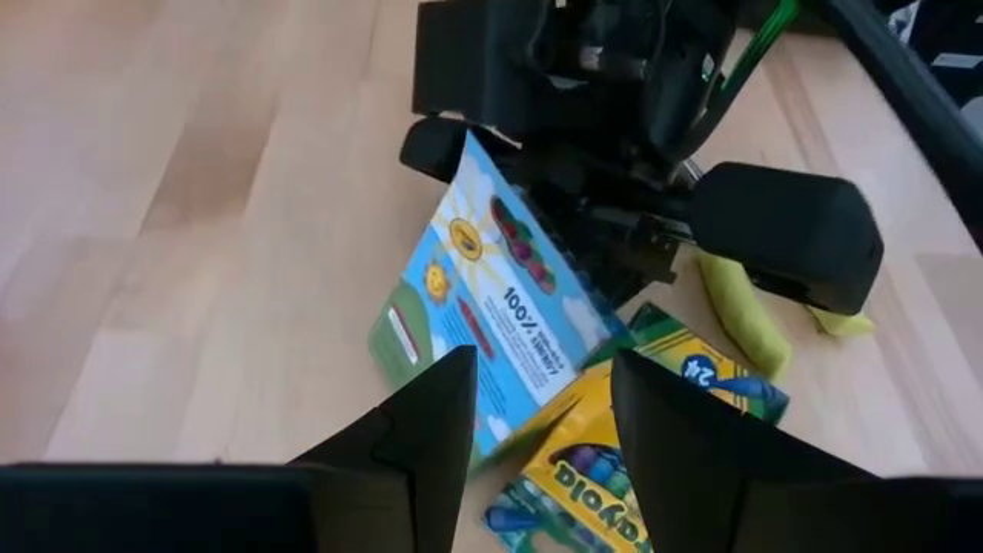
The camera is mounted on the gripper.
Input: how far left-right is the box at (493, 292) relative to the hand
Use a full sentence.
Output: The left-right offset of the box at (493, 292) with respect to the end effector is 11 millimetres left.
Input: Estimate the vertical offset, in the gripper's frame, from the end-effector axis to the box at (493, 292). Use a full sentence.
Output: The vertical component of the box at (493, 292)'s offset from the gripper axis, in the wrist image, is 3 millimetres up.
Input: how much further does the gripper need to advance to be level with the box at (493, 292)
Use a full sentence.
Output: To be level with the box at (493, 292), the gripper must still advance 37 millimetres.
